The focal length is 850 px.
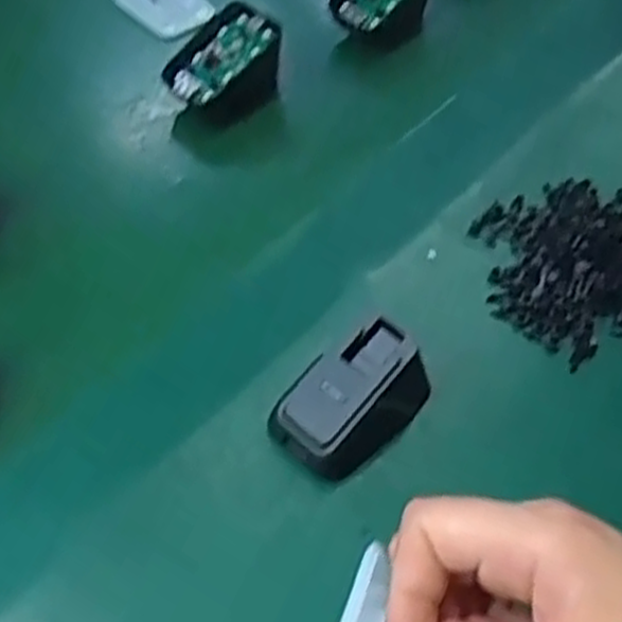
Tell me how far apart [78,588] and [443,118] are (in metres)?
0.372

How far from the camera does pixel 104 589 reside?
32.5 centimetres

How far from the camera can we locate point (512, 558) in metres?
0.230

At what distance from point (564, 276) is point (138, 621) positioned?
249mm

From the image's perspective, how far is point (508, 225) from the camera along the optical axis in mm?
436

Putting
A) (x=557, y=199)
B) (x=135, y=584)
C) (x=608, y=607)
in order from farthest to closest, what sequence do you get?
(x=557, y=199) → (x=135, y=584) → (x=608, y=607)

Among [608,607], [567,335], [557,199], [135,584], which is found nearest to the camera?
[608,607]

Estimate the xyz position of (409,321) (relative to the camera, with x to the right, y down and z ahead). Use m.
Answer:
(0.047, 0.005, 0.404)

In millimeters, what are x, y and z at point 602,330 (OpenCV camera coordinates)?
(138, 9, 398)

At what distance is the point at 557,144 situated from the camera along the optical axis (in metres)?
0.524

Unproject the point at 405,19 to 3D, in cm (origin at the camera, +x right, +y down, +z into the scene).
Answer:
(6.0, -18.4, 53.4)

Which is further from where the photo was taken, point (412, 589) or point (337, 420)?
point (337, 420)

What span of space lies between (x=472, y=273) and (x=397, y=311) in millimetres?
45

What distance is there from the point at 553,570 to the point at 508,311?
0.195m

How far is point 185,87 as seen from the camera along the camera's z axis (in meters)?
0.482

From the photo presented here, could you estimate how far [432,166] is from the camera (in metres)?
0.525

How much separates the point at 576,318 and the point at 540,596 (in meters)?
0.199

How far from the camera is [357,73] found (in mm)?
521

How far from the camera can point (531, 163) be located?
1.754 feet

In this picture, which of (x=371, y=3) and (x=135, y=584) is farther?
(x=371, y=3)

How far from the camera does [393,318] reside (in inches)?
15.98

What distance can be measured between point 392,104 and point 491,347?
19.7 cm
